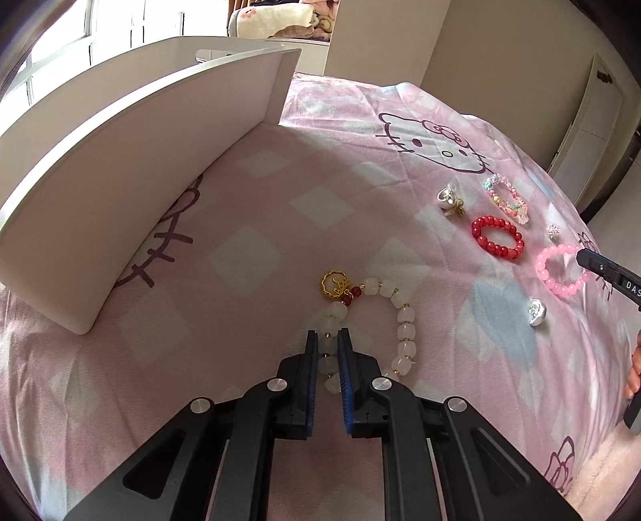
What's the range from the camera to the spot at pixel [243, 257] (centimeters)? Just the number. 14.0
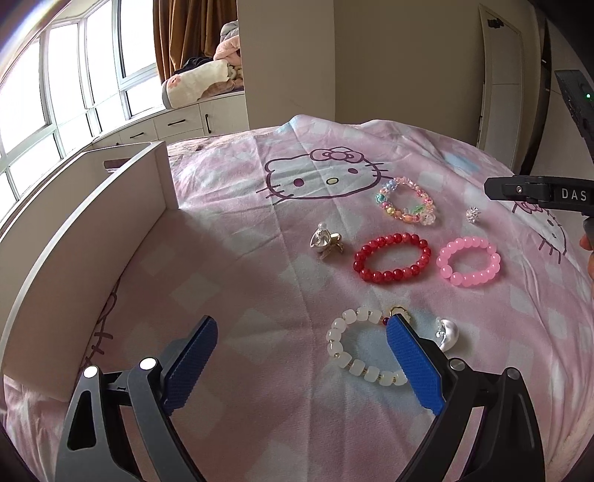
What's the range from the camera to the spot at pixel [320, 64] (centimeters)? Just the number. 67.2
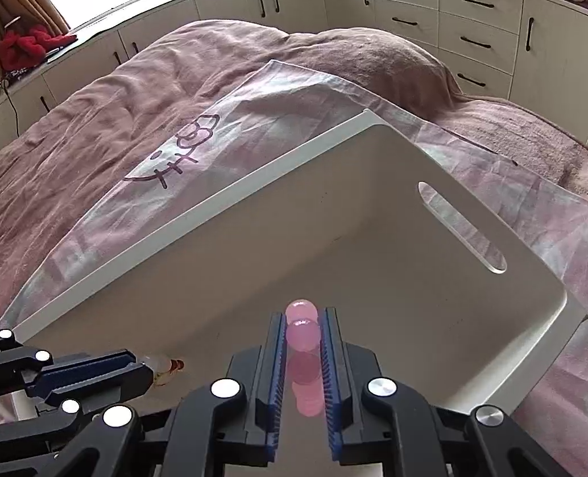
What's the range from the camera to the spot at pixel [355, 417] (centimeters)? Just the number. 6.9
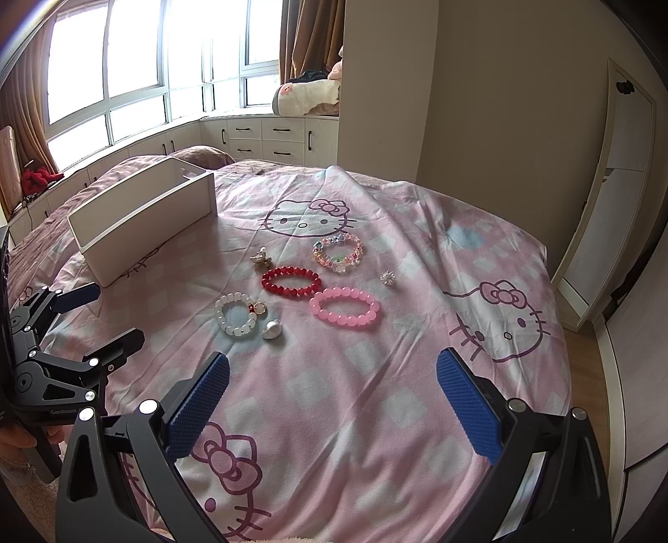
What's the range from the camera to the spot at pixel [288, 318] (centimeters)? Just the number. 30.6
